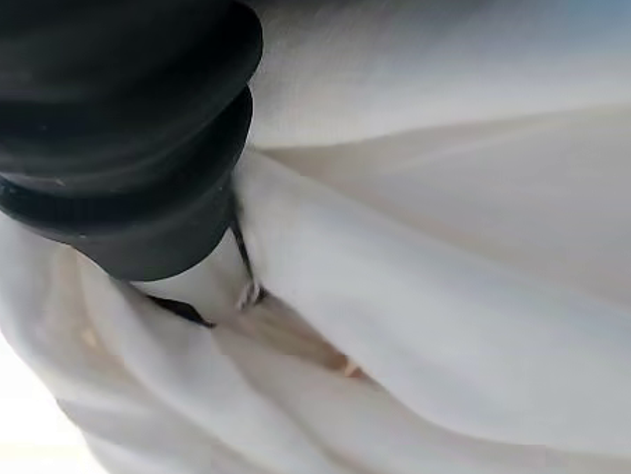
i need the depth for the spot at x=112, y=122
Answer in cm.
roughly 7.7 cm
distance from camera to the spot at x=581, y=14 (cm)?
roughly 9.2 cm
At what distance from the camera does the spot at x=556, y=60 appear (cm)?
roughly 9.5 cm
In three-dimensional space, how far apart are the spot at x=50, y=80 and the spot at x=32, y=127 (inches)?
roughly 0.5 in
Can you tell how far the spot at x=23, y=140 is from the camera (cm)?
roughly 7.6 cm
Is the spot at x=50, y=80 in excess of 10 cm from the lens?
no
